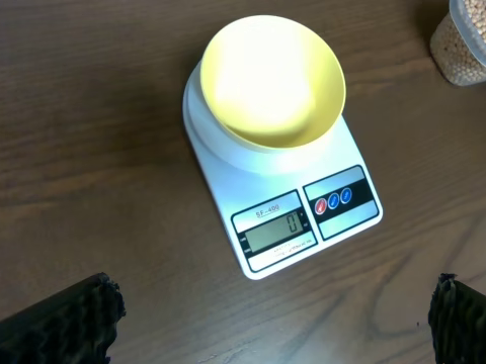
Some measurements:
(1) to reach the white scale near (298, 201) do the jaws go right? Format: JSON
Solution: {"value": true}
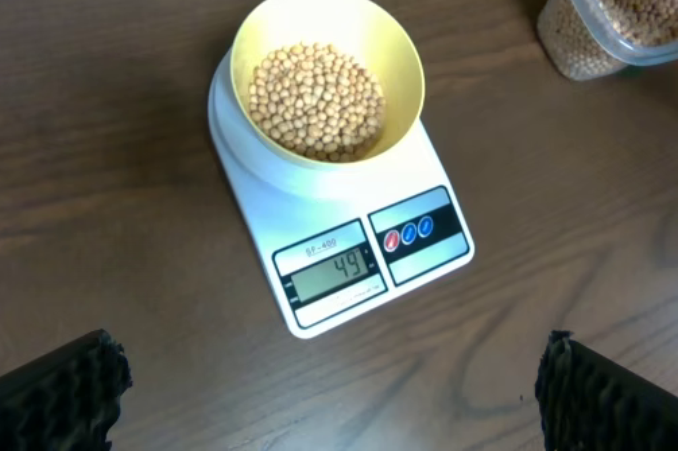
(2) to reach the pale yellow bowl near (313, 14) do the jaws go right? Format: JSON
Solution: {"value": false}
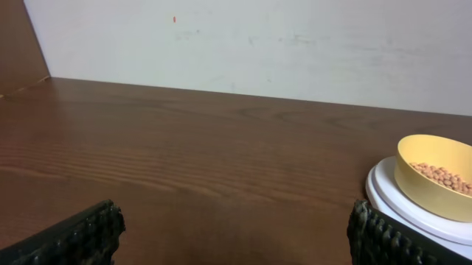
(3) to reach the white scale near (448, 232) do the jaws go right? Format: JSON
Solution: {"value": true}
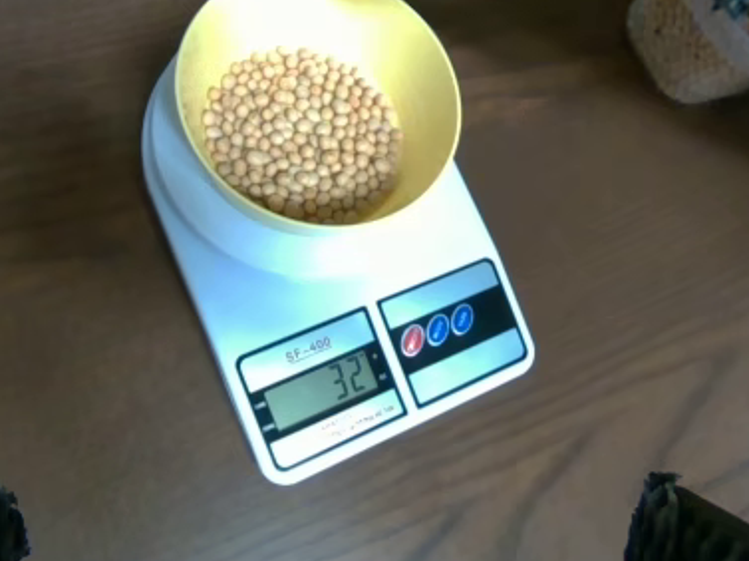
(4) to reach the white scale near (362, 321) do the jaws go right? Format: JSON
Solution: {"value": true}
